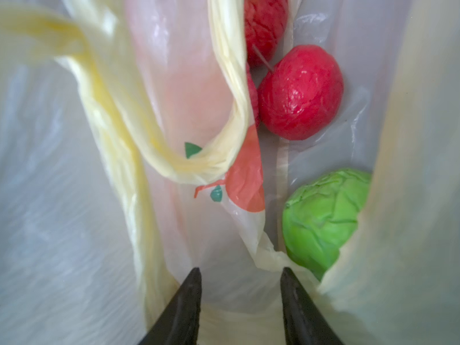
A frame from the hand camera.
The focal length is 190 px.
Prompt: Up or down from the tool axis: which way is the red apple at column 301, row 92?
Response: up

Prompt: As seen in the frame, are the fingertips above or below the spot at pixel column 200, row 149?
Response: below

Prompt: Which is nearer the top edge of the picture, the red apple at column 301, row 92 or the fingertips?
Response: the red apple at column 301, row 92

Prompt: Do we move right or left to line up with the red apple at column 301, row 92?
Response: right

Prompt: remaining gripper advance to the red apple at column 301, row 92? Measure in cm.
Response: 6.8

